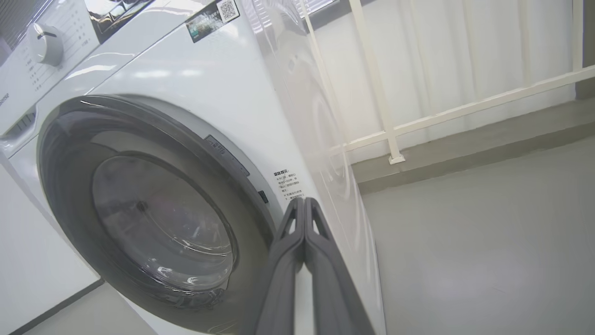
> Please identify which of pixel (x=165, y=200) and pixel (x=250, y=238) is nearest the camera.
Pixel (x=250, y=238).
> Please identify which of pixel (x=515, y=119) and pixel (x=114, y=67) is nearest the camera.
Pixel (x=114, y=67).
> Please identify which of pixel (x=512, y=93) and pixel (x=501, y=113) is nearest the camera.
Pixel (x=512, y=93).
